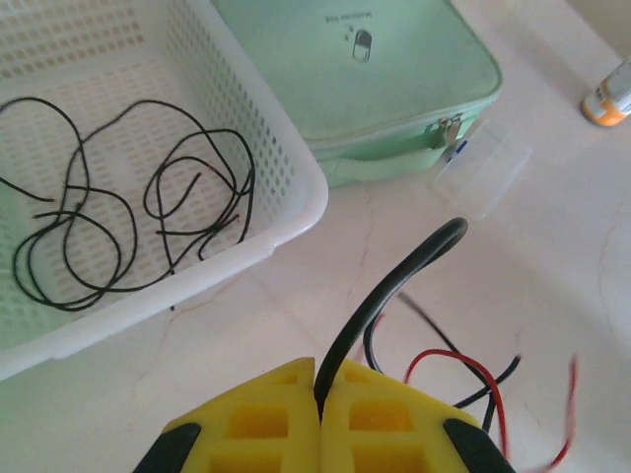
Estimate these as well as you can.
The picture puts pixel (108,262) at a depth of 0.336 m.
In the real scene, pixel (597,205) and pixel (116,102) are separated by 0.551 m, point to point.
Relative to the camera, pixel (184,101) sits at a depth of 0.415 m.
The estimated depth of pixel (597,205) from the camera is 0.449 m.
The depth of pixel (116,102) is 0.405 m.
